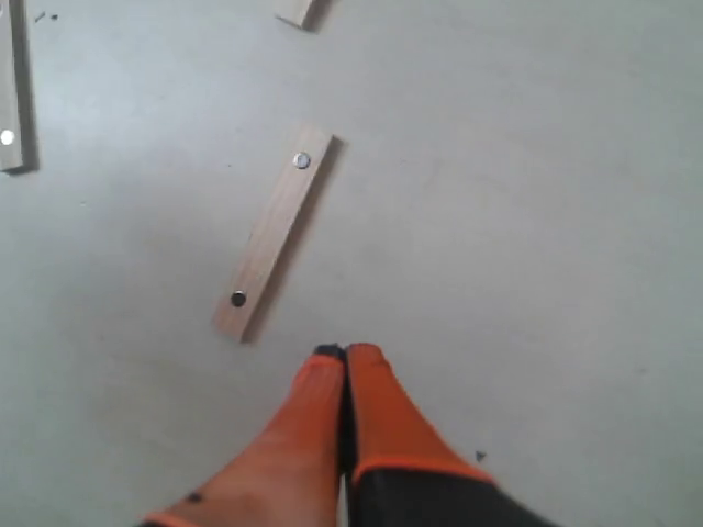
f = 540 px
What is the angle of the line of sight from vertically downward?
13°.
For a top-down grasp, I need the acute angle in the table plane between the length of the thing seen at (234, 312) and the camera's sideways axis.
65°.
